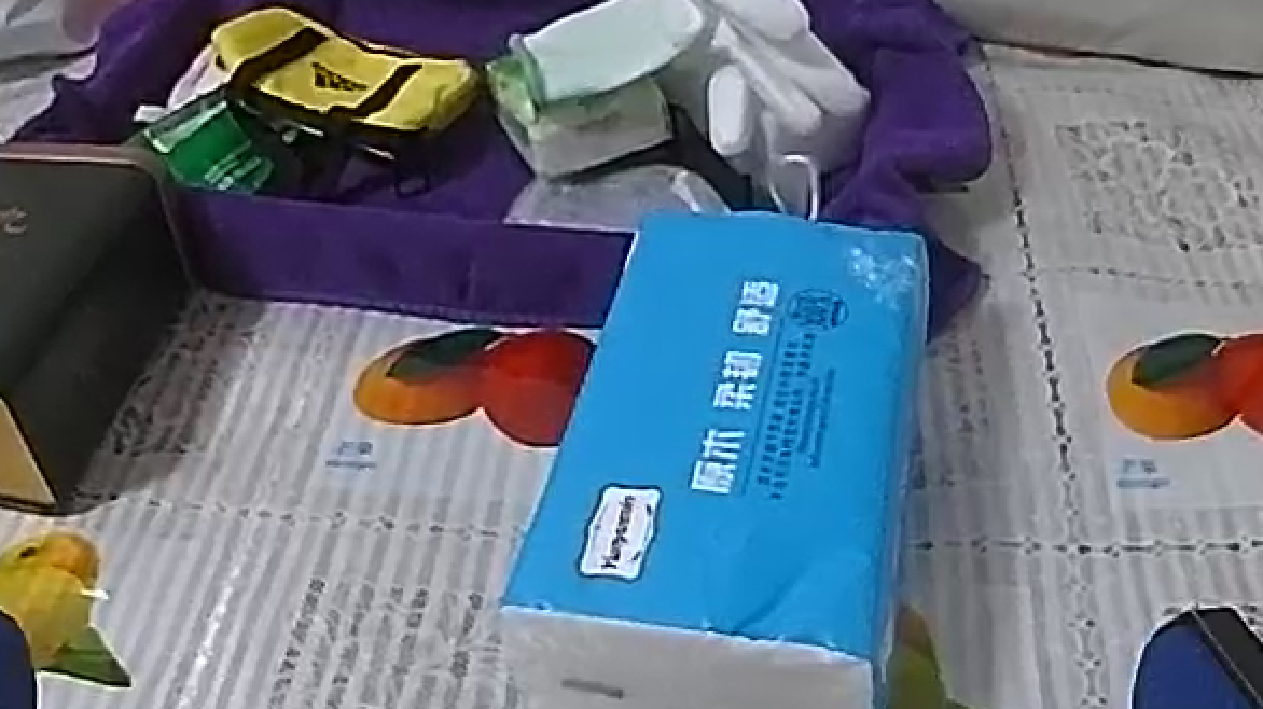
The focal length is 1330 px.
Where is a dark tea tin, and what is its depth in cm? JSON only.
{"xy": [9, 332], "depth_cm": 37.9}
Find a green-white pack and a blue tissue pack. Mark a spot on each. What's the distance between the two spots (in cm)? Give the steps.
Green-white pack: at (591, 85), depth: about 47.7 cm
Blue tissue pack: at (731, 494), depth: about 31.1 cm
Gap in the image plane: about 12.0 cm
Depth gap = 47.7 - 31.1 = 16.6 cm
Straight-line distance = sqrt(gap in the image plane^2 + depth gap^2) = sqrt(12.0^2 + 16.6^2) = 20.5 cm
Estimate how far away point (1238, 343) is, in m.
0.413
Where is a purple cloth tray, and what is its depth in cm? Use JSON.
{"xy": [429, 257], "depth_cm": 45.1}
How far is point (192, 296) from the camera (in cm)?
48.1
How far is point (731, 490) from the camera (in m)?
0.312
